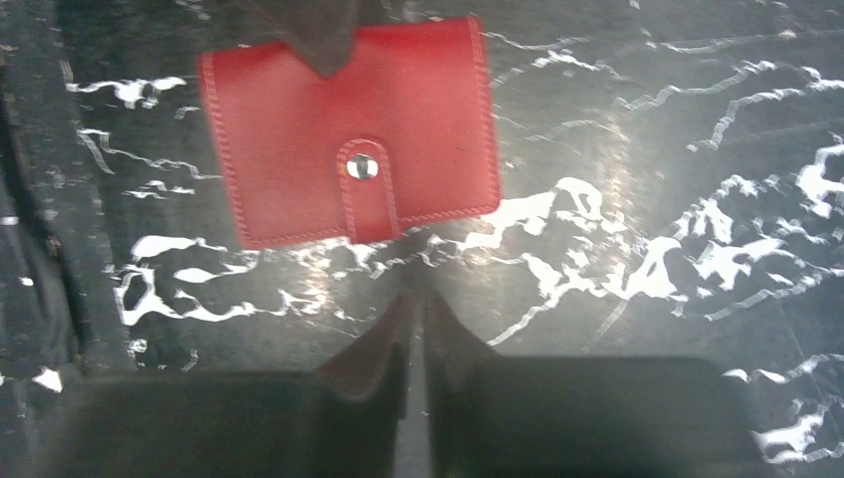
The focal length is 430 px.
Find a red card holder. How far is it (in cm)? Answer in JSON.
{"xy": [385, 123], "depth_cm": 16.0}
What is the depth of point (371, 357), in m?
0.09
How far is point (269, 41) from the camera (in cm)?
17.2
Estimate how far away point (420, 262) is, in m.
0.19
